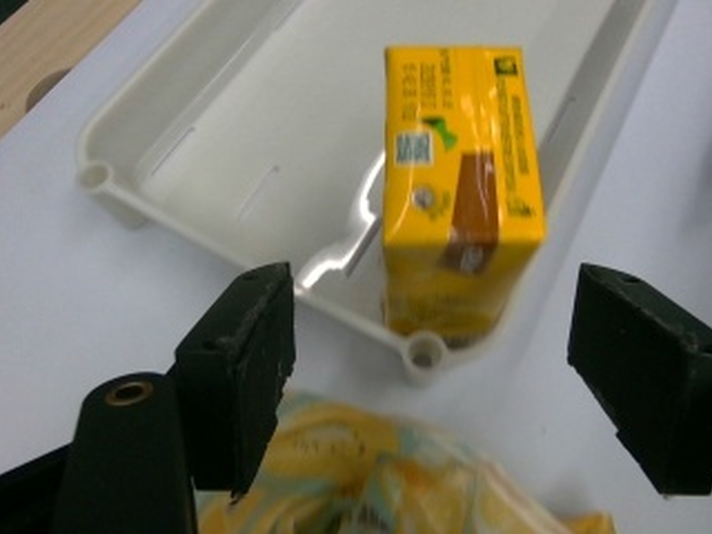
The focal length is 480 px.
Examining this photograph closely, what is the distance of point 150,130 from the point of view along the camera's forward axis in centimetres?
26.1

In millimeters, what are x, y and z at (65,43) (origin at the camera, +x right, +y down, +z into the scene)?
(-195, -151, 340)

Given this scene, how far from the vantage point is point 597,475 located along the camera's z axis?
0.630ft

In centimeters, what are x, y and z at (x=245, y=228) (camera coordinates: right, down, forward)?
(-5.4, -1.9, 24.7)

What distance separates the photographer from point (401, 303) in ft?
0.533

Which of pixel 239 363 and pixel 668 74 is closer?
pixel 239 363

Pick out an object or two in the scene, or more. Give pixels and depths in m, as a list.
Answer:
- carton [461,179]: 0.126 m
- cloth [410,479]: 0.154 m

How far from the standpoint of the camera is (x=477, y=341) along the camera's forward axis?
0.194m

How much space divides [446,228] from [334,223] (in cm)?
12.6

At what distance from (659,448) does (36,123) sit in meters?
0.329

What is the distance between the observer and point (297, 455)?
0.476 feet

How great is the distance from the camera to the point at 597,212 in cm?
23.4

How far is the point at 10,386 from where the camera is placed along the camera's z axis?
0.739ft

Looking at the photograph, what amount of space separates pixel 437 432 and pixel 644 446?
8.9cm

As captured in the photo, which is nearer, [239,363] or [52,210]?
[239,363]

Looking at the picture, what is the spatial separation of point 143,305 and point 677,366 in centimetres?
22.2

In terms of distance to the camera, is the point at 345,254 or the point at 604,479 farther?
the point at 345,254

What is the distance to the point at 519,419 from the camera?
0.203m
